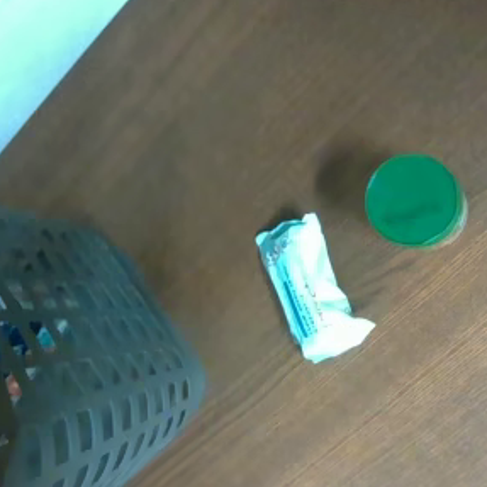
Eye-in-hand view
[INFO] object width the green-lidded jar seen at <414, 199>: 0.07 m
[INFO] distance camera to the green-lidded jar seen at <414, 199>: 0.39 m
